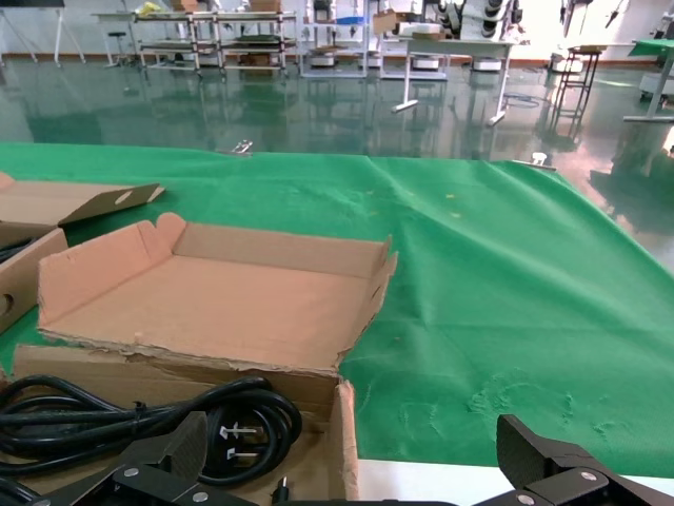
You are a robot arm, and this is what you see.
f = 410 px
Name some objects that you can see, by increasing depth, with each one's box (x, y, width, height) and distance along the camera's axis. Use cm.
1. black power cable: [0, 375, 302, 112], 25.2 cm
2. open cardboard box: [15, 214, 382, 290], 34.3 cm
3. black power cable: [0, 238, 38, 26], 38.9 cm
4. green tablecloth: [0, 144, 674, 332], 39.8 cm
5. open cardboard box: [0, 173, 162, 160], 49.7 cm
6. white folding table: [392, 39, 122, 86], 271.8 cm
7. open cardboard box: [373, 8, 25, 27], 310.8 cm
8. black stool: [555, 46, 51, 65], 363.8 cm
9. metal shelf rack: [379, 37, 72, 44], 413.8 cm
10. metal shelf rack: [298, 0, 73, 78], 447.4 cm
11. metal shelf rack: [135, 13, 82, 64], 474.3 cm

